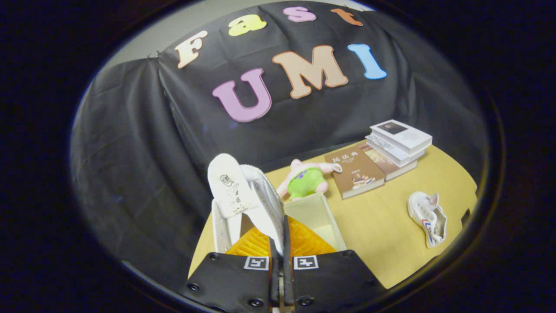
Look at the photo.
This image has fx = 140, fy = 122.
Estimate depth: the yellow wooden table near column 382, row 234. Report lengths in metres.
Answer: approximately 0.26 m
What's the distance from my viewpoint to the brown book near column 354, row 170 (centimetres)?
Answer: approximately 49 cm
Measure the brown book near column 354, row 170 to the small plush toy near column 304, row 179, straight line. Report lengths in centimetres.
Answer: approximately 21 cm
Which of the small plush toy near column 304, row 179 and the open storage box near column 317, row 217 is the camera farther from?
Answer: the small plush toy
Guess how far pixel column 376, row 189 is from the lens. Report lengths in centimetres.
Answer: approximately 41 cm
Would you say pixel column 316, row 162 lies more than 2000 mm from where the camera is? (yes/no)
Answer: no
